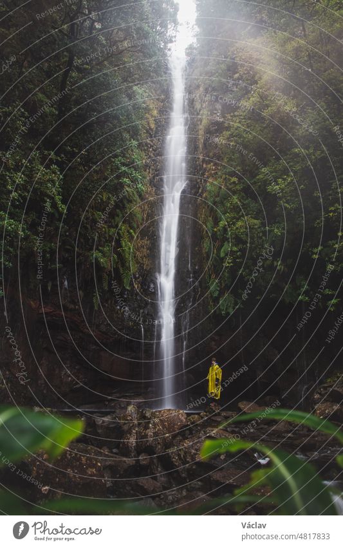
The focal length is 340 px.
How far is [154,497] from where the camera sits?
5215 mm

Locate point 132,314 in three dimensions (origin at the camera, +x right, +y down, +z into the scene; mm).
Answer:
(-1534, 1609, 13344)

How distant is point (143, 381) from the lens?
13.0m

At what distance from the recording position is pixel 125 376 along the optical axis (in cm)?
1291

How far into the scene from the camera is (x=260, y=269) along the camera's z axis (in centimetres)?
1105

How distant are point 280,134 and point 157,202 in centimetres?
638

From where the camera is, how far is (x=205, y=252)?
1367 cm

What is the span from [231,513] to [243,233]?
9.07 metres

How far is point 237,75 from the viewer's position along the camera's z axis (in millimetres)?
15492

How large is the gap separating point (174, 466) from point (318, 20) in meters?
12.2

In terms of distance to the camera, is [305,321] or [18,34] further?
[305,321]

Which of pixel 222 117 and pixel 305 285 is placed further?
pixel 222 117

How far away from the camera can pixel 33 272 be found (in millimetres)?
10562

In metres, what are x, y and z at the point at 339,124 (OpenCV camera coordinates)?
(4.38, -3.87, 8.90)

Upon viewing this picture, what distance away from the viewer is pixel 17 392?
879cm

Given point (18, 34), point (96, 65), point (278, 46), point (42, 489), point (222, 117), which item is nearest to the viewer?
point (42, 489)

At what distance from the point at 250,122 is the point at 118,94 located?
502 cm

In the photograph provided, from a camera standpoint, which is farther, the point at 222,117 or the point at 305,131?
the point at 222,117

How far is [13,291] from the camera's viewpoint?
927 centimetres

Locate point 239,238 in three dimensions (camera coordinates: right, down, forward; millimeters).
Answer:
(2339, -1214, 11711)

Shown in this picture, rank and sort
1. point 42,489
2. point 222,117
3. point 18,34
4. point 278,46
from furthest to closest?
point 222,117 → point 278,46 → point 18,34 → point 42,489

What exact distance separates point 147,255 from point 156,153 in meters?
5.90

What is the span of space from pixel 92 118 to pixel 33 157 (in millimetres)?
2206
